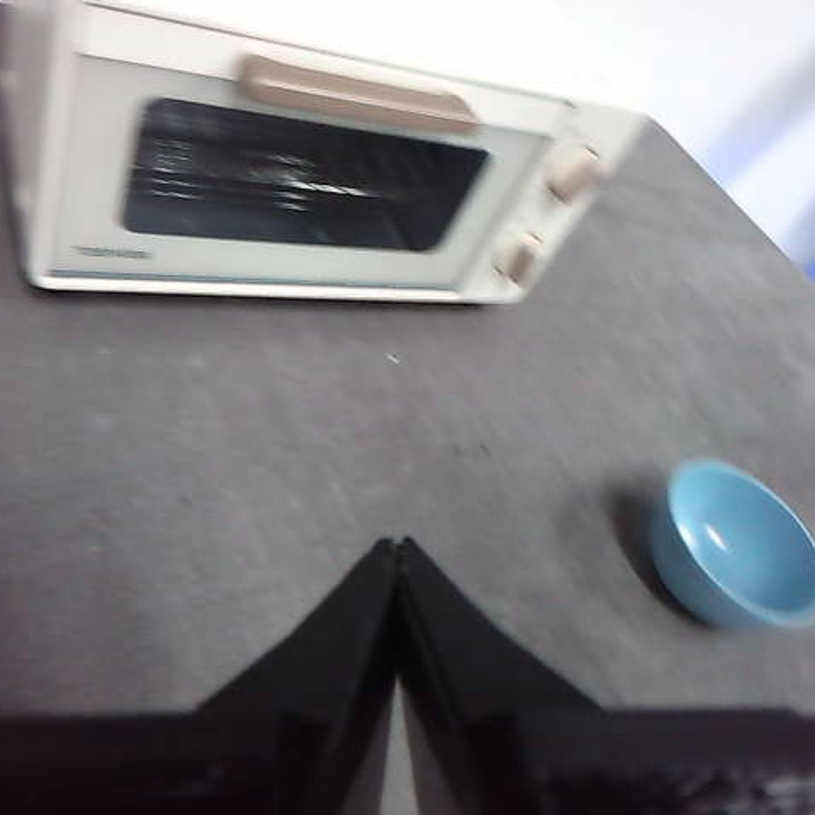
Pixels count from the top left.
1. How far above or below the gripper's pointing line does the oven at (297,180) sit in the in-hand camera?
Jog 3.7 centimeters up.
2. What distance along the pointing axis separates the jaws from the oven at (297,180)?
I'd say 37.3 centimeters.
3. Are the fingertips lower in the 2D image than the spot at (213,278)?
Yes.
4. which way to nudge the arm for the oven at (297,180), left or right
Going by the photo, left.
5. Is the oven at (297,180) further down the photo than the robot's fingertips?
No.
